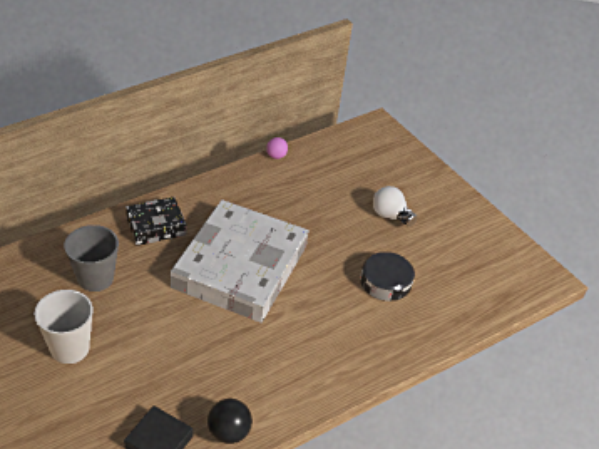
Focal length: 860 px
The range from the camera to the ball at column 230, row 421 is 1.16 m.
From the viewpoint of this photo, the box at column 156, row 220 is 1.46 m away.
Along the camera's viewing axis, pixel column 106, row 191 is 1.69 m out.
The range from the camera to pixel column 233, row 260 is 1.39 m.
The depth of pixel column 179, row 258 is 1.39 m.
